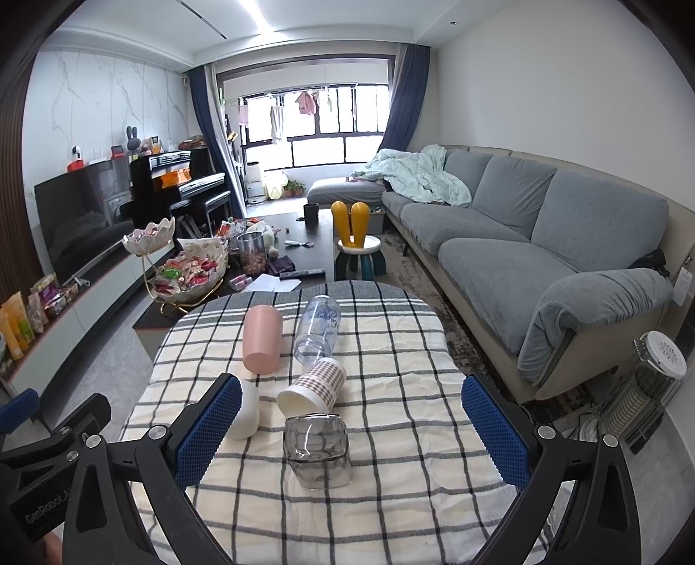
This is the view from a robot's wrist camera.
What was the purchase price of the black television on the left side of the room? The price cannot be determined from the photo.
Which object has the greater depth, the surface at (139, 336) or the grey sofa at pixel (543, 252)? The grey sofa at pixel (543, 252).
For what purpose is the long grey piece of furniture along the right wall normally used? Sitting or reclining.
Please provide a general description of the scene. The photo shows a living room with a grey sofa on the right, a television on the left, and a bright window with dark blue curtains at the back. In the foreground, several cups and similar containers rest on a checked cloth between two gripper fingers. A dark coffee table holding snacks and assorted items stands behind them.
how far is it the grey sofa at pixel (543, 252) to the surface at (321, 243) 109.6 cm.
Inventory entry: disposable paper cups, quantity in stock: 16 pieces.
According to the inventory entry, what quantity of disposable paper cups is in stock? 16 pieces.
